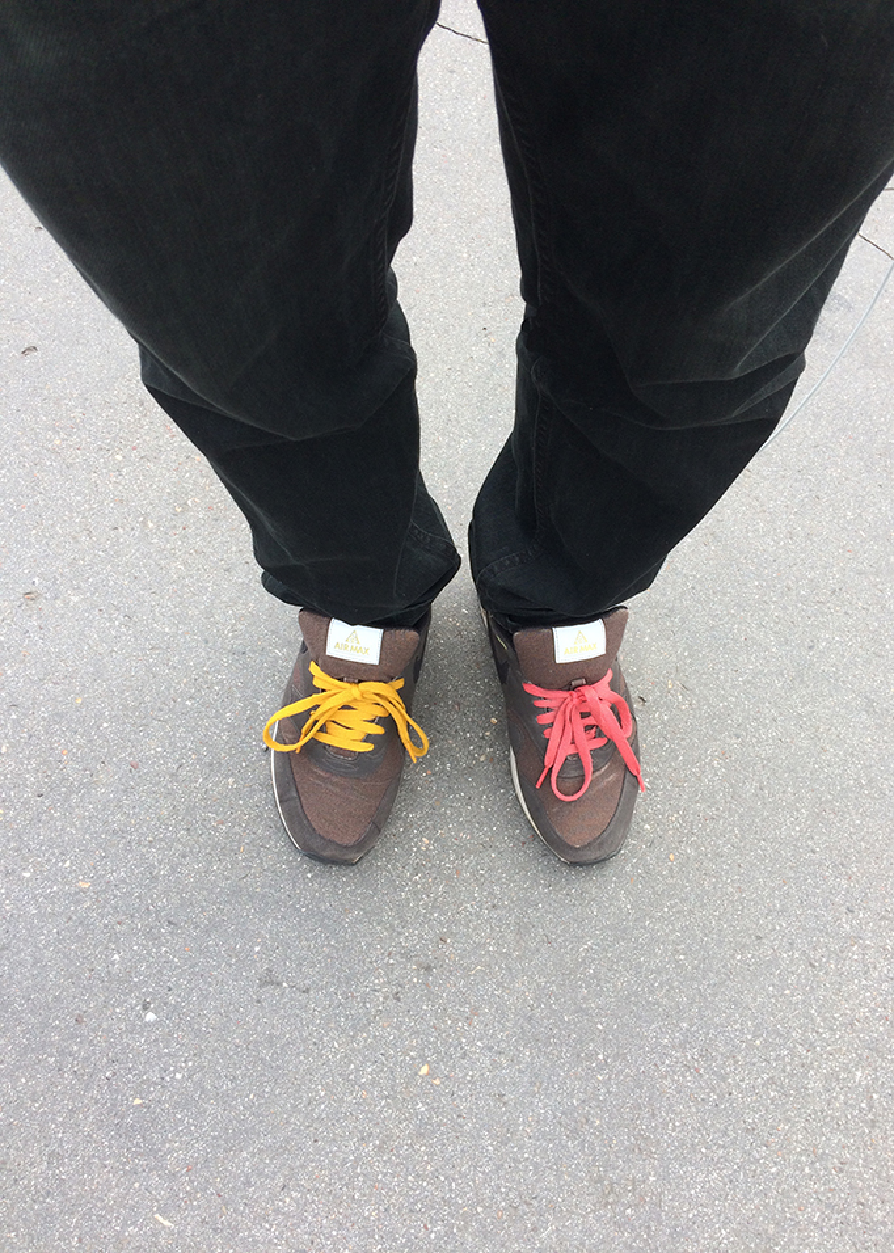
The estimated depth of the white rubber sole at (527, 810) from the camera is 0.816m.
Measured point to point, the red shoelace at (583, 729) and the point at (296, 948) are 0.257m apart.
Seen from the camera, the red shoelace at (583, 729) lies at a depth of 0.810m.
The yellow shoelace at (349, 716) is at a depth of 0.806m.
Judging by eye, the shoe tongue at (357, 649) is 0.785m from the camera.
From the viewpoint of this photo, the brown suede sneaker at (345, 733) is 0.804m away.
The depth of the pair of sneakers at (379, 733) is 0.807m.
